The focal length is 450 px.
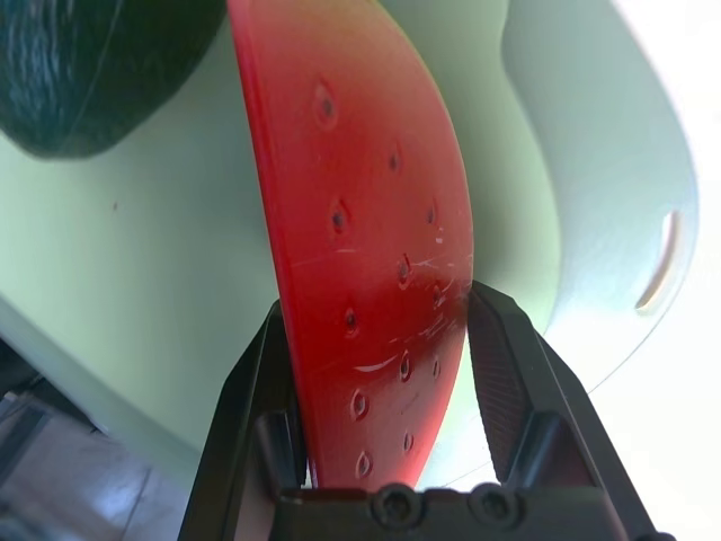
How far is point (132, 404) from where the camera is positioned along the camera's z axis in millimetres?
176

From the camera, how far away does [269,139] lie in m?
0.064

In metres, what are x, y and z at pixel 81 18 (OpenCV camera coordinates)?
(-0.055, -0.051, 0.088)

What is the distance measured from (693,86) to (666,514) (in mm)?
136

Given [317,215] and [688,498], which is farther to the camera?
[688,498]

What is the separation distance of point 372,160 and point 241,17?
0.031 meters

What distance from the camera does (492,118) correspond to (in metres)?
0.115

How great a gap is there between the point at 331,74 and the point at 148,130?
0.086m

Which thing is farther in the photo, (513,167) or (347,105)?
(513,167)

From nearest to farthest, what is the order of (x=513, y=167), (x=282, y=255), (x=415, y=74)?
(x=282, y=255)
(x=415, y=74)
(x=513, y=167)

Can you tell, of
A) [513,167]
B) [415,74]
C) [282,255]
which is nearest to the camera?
[282,255]

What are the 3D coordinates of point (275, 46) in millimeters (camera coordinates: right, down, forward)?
(-11, -33, 64)

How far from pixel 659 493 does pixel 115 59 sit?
0.663ft

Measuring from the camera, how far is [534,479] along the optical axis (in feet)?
0.269

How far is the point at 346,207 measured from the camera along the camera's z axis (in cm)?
7.6

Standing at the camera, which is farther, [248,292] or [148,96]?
[248,292]

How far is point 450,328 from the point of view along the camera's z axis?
0.111 metres

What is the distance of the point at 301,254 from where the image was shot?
7.1 centimetres

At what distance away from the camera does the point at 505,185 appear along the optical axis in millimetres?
120

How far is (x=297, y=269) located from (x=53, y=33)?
73 millimetres

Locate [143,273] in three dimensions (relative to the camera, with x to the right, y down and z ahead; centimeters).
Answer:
(-7.3, 0.1, 15.2)

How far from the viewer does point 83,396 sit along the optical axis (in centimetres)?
17.9
